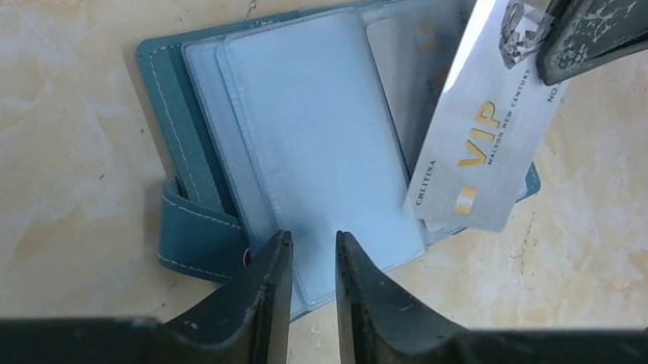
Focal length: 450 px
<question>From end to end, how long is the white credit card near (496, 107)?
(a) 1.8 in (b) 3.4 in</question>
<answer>(b)</answer>
